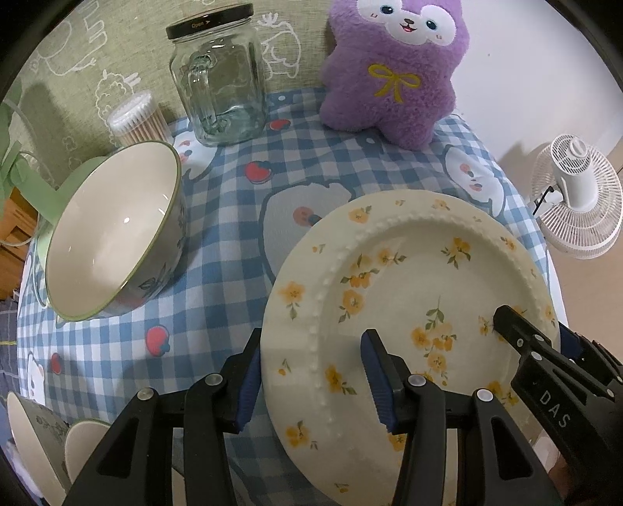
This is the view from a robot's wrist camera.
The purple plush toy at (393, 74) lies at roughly 0.139 m from the camera.
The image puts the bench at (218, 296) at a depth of 0.148 m.
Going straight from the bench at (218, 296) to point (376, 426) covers 0.124 m.
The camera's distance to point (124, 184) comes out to 0.123 m.
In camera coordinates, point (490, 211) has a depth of 0.174 m.
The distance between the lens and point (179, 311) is 0.144 m.
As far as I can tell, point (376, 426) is 0.105 m from the camera.
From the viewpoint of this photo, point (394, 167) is 0.191 m away.
